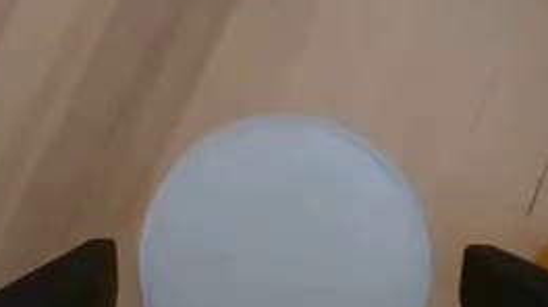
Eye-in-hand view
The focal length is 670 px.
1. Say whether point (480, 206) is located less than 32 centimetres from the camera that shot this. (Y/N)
Y
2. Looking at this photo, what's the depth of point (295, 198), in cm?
10.1 centimetres
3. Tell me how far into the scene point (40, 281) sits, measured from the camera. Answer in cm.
8.7 centimetres
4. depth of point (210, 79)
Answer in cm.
16.9 centimetres
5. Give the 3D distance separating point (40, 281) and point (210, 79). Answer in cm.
9.1 centimetres
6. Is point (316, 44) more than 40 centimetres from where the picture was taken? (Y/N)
N
